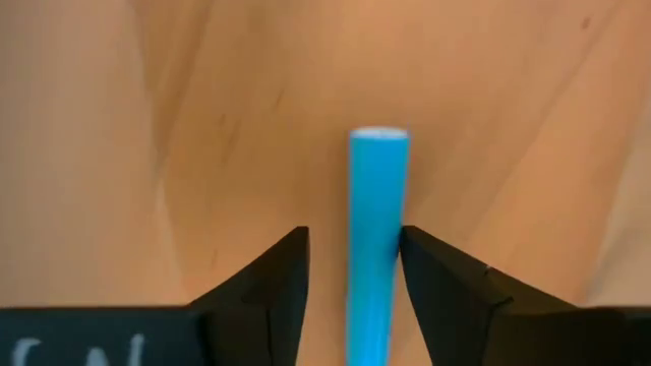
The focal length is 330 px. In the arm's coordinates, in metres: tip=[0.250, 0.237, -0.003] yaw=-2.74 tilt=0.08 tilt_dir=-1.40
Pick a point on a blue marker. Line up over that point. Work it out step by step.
Blue marker: pixel (378, 203)
Spot straight below the gripper: (358, 243)
Gap right in the picture: about 0.005 m
Gap up in the picture: about 0.015 m
Picture right, in the arm's axes = (cos(yaw), sin(yaw)) = (cos(-2.74), sin(-2.74)) = (-0.920, -0.391)
Picture up, in the arm's axes = (-sin(yaw), cos(yaw)) = (0.391, -0.920)
Move = gap right * picture right + gap up * picture up = 0.005 * (-0.920, -0.391) + 0.015 * (0.391, -0.920) = (0.001, -0.016) m
New position = tip + move = (0.250, 0.237) + (0.001, -0.016) = (0.251, 0.221) m
Length of the move = sqrt(0.001^2 + (-0.016)^2) = 0.016 m
Lined up already (within 0.02 m)? 0.016 < 0.02, so yes
